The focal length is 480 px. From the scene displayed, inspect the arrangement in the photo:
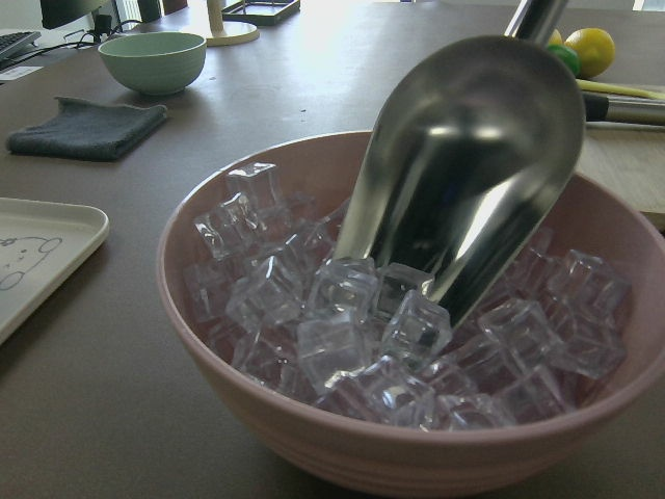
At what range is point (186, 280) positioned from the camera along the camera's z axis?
0.207 meters

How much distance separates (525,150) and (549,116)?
0.016m

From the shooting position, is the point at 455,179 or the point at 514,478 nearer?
the point at 514,478

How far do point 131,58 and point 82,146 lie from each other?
6.45 inches

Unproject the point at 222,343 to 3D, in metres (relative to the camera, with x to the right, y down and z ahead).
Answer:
(-0.047, 0.039, 0.204)

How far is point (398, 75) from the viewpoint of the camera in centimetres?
69.5

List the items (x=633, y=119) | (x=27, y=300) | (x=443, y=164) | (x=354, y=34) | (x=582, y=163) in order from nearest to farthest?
1. (x=443, y=164)
2. (x=27, y=300)
3. (x=582, y=163)
4. (x=633, y=119)
5. (x=354, y=34)

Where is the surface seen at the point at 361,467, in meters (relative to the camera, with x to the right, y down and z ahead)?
(0.008, 0.061, 0.138)

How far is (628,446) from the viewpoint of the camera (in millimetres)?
222

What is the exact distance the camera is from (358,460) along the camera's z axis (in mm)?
134

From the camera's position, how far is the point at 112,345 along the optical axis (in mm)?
275

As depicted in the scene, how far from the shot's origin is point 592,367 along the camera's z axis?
0.181m

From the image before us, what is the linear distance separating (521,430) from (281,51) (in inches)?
31.28

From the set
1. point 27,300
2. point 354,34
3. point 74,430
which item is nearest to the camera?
point 74,430

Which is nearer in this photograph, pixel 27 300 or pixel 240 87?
pixel 27 300

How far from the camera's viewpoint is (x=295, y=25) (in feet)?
3.198

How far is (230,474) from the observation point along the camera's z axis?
21.2 cm

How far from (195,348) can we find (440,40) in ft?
2.835

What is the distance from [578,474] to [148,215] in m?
0.336

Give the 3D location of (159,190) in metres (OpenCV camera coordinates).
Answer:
(-0.151, -0.054, 0.422)

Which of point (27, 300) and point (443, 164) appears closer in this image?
point (443, 164)

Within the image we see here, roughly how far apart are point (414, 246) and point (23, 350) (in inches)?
8.99

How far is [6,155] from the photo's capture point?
484 millimetres
